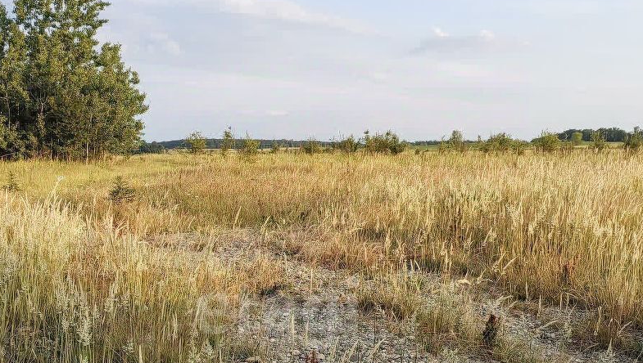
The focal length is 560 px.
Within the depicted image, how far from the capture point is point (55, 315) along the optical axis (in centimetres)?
368

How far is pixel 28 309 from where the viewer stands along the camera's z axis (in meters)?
3.57

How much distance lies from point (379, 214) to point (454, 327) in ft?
12.2

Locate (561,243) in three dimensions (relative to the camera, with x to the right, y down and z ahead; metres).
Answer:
(2.57, 0.68, 6.24)

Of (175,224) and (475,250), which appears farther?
(175,224)

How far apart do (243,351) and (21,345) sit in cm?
142

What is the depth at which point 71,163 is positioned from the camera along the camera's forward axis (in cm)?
2260

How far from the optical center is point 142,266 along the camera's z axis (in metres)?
4.27

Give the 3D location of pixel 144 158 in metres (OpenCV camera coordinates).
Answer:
(-11.52, -1.50, 35.77)

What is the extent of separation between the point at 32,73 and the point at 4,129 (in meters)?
3.73

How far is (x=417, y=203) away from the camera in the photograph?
24.5ft

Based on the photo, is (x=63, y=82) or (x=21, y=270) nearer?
(x=21, y=270)

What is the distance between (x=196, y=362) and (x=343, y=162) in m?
14.4

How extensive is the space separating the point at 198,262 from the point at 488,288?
2.85 meters

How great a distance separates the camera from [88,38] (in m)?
33.6

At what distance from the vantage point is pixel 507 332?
4.46 m

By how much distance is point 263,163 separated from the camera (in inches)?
708

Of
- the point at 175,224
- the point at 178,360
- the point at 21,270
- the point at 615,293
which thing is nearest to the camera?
the point at 178,360

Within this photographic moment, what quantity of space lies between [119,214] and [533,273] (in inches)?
232

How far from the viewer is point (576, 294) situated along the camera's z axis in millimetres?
5329

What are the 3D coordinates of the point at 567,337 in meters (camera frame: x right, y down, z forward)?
(1.93, 1.24, 4.53)

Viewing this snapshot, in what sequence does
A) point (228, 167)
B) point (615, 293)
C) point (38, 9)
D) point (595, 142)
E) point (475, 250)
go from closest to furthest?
point (615, 293) → point (475, 250) → point (228, 167) → point (595, 142) → point (38, 9)

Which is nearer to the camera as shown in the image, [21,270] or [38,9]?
[21,270]
